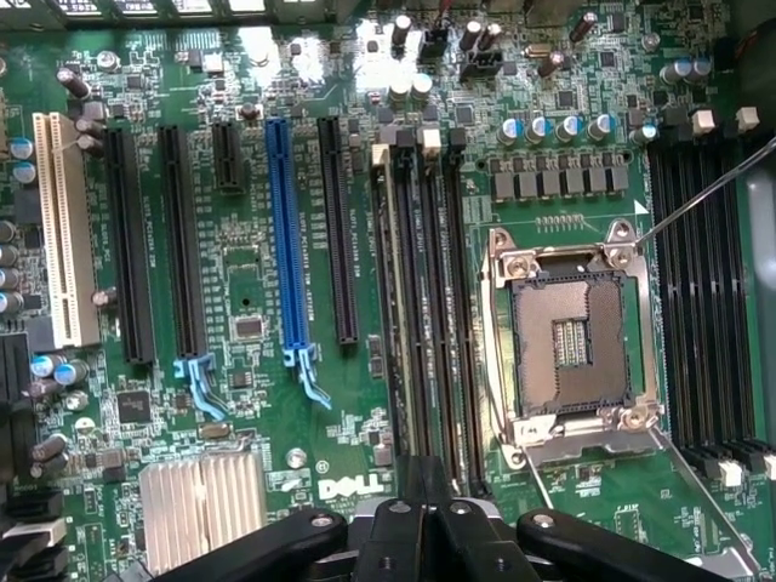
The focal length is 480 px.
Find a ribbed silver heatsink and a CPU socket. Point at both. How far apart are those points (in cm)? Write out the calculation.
Ribbed silver heatsink: pixel (200, 497), depth ~ 18.7 cm
CPU socket: pixel (570, 341), depth ~ 20.6 cm
Difference in the image plane ~ 16.5 cm
Depth difference = 20.6 - 18.7 = 1.9 cm
Total distance = sqrt(difference in the image plane**2 + depth difference**2) = sqrt(16.5**2 + 1.9**2) = 16.6 cm
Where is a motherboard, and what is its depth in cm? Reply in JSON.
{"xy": [256, 255], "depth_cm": 19.4}
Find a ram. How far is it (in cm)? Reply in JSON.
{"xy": [400, 304], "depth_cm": 19.9}
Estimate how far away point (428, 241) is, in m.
0.20
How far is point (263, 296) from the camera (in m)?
0.19
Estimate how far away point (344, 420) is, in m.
0.20
